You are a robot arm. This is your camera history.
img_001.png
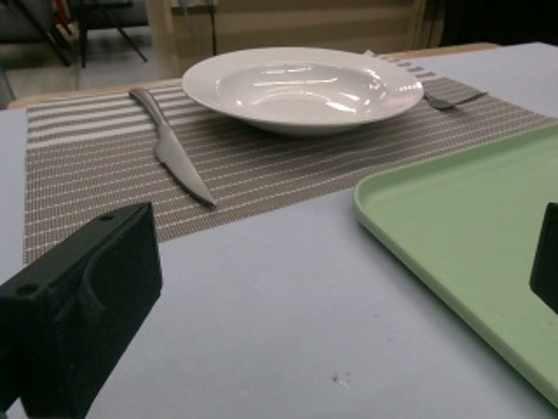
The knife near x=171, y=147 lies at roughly 28.9 cm from the camera.
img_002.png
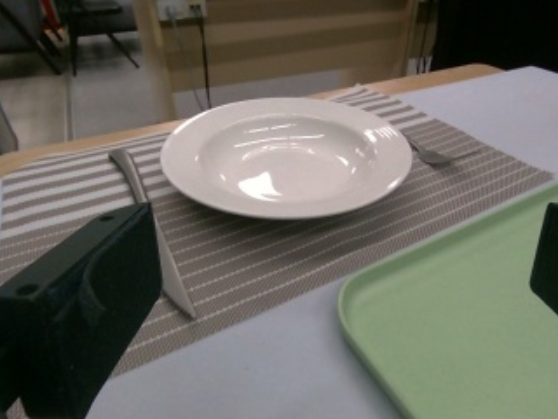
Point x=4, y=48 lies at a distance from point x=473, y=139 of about 312.2 cm.
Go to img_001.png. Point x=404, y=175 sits 25.0 cm from the camera.
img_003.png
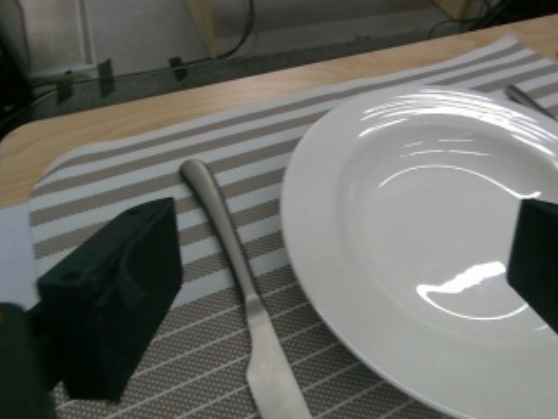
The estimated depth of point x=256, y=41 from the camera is 161.9 cm.
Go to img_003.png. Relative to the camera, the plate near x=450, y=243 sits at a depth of 21.5 cm.
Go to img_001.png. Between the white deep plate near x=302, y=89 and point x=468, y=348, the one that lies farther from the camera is the white deep plate near x=302, y=89.
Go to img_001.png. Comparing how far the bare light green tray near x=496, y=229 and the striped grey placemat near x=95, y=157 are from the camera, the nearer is the bare light green tray.
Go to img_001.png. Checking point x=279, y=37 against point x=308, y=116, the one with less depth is point x=308, y=116.
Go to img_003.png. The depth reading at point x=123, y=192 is 24.1 cm.
